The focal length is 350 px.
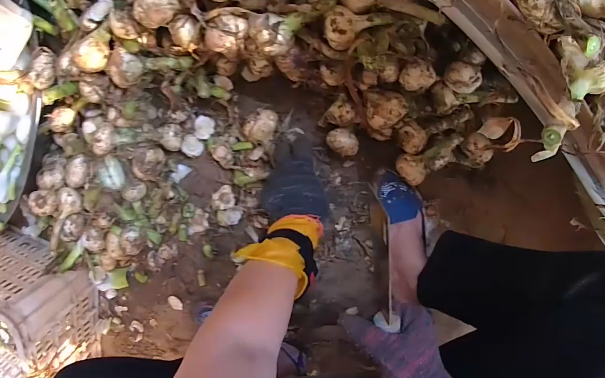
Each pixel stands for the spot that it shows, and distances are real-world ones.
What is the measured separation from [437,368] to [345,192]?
1.210 feet

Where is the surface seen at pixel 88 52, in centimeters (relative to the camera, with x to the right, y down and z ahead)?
(-29.5, -19.3, 38.9)

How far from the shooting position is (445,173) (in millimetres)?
595

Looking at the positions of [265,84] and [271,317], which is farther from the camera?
[265,84]

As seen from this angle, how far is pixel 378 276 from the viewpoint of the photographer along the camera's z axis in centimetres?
63.6

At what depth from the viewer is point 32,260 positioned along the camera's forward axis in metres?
0.566

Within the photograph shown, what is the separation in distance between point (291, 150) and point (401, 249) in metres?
0.237

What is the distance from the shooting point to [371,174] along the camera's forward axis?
60.9 cm

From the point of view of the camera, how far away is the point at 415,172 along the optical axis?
1.765ft

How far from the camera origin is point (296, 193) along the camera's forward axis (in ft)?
1.655

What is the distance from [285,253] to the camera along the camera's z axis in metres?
0.418

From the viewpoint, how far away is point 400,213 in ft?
1.865

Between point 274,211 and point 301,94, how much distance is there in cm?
21.2

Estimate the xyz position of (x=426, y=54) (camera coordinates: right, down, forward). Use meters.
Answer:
(0.187, -0.206, 0.479)

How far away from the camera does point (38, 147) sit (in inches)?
22.59

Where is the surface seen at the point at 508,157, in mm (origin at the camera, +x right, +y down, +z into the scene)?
(377, -62, 558)

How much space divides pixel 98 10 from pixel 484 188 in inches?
27.96

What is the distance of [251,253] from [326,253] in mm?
244

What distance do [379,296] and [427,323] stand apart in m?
0.350
